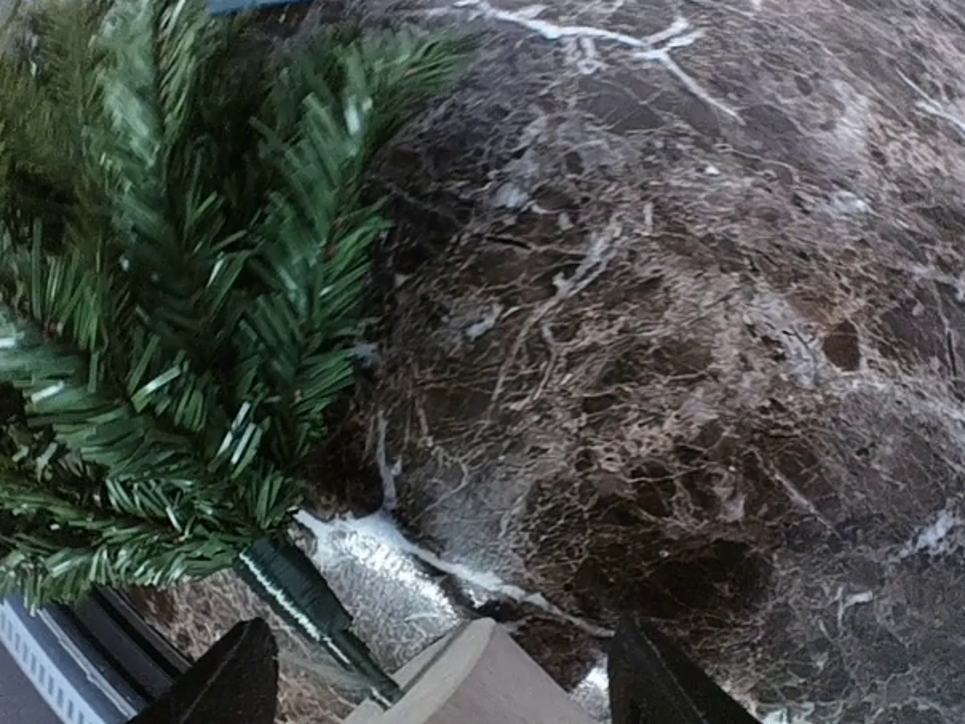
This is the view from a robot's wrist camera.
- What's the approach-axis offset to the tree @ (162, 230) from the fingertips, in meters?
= 0.061
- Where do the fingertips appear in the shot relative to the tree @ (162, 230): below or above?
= below
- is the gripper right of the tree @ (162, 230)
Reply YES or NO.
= YES
